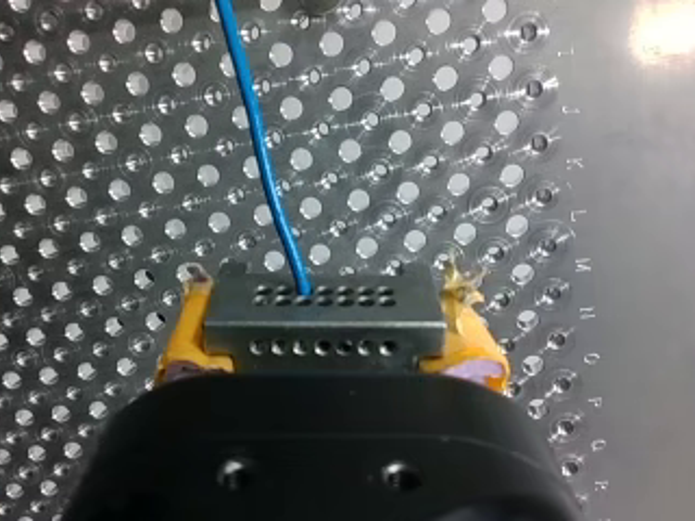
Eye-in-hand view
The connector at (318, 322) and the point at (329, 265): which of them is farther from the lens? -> the point at (329, 265)
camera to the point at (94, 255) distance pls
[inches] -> about 11.2 inches
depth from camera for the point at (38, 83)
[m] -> about 0.267 meters
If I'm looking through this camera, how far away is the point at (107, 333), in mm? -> about 296 millimeters
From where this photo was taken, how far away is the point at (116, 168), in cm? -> about 27.3 centimeters
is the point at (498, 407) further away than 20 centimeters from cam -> no
